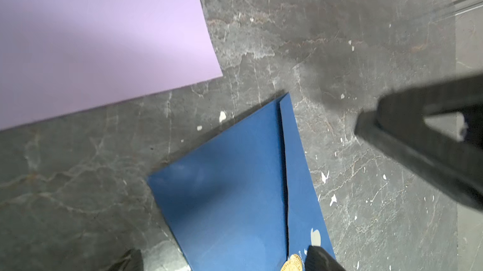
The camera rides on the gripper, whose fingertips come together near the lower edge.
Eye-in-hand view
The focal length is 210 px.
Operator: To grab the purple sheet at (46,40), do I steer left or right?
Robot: left
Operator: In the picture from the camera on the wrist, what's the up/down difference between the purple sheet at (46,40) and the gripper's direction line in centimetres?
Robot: 8 centimeters up
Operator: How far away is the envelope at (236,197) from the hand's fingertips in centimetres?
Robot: 4 centimeters
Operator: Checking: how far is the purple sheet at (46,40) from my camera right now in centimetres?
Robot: 8 centimeters
